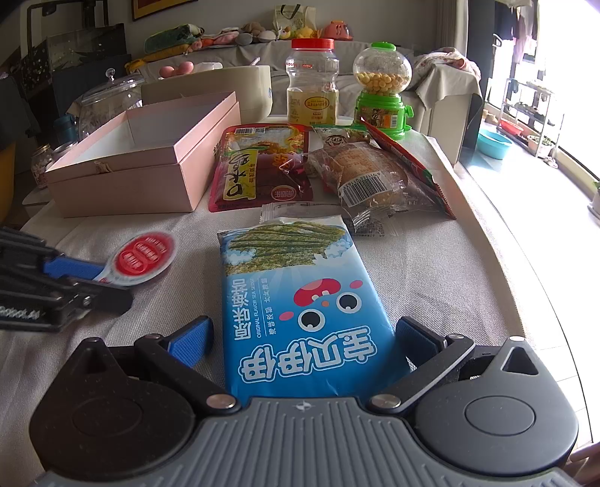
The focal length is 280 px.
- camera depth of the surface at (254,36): 159.3 cm
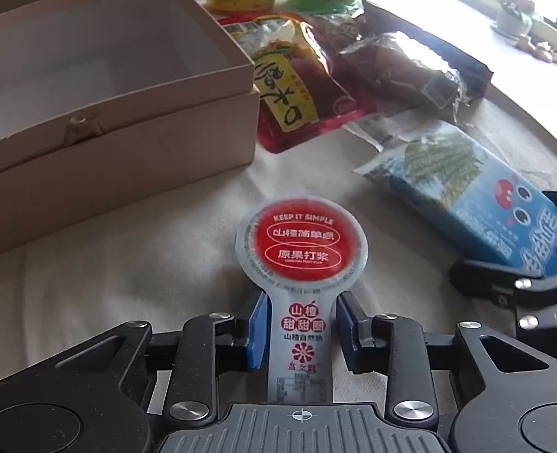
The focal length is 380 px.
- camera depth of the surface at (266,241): 15.8 cm
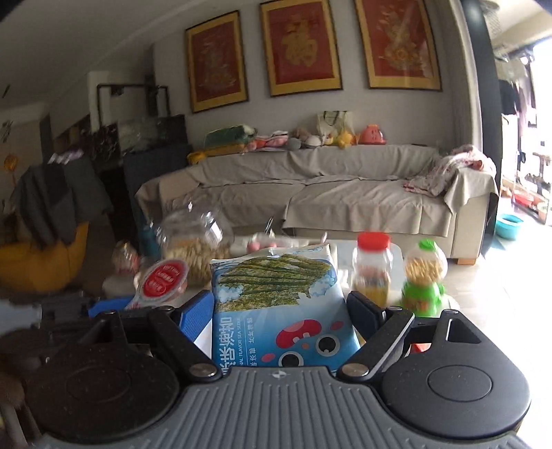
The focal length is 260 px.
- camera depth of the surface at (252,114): 236.0 cm
